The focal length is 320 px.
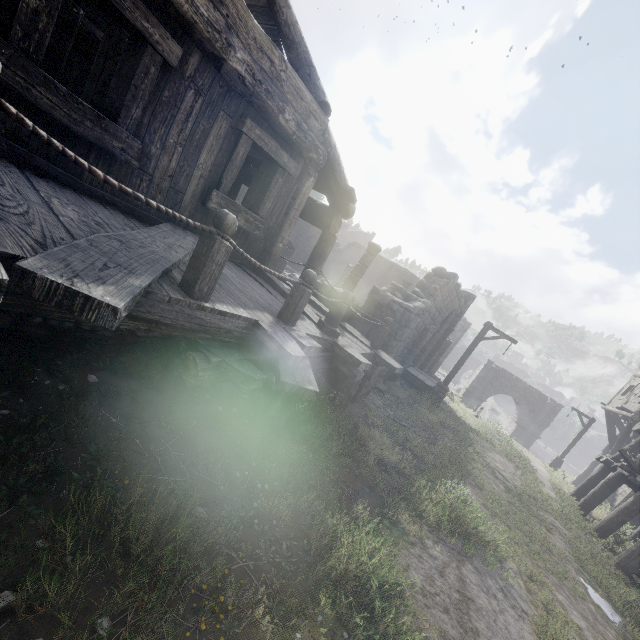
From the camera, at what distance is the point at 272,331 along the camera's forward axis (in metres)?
3.42

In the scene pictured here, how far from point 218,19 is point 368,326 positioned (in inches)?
278

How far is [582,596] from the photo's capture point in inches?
242

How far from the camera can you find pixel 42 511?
2.46 meters

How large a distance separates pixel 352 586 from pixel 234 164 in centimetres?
561

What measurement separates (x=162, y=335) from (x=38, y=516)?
10.7 feet

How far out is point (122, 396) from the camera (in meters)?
4.13

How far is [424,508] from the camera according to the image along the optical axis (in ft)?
19.2

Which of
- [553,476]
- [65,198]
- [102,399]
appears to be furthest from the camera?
[553,476]

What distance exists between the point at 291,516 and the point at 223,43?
5.87 m

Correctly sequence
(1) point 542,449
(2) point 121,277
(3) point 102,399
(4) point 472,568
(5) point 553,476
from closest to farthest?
(2) point 121,277
(3) point 102,399
(4) point 472,568
(5) point 553,476
(1) point 542,449

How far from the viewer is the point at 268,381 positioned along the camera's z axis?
6.79 metres

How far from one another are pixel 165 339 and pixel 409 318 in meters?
6.09

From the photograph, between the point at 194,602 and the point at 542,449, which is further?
the point at 542,449

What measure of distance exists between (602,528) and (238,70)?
56.1 ft

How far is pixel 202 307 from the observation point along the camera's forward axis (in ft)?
9.03

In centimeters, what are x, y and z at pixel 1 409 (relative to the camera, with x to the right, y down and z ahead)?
(-301, 85, 302)

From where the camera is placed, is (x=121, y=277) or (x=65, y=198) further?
(x=65, y=198)

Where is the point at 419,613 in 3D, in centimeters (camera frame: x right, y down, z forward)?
(111, 327, 356)

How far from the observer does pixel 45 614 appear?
6.97 ft

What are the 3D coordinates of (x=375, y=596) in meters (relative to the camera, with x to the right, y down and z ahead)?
(0.59, 2.91, 3.37)

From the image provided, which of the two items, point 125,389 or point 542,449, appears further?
point 542,449

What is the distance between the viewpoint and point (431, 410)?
13852 millimetres
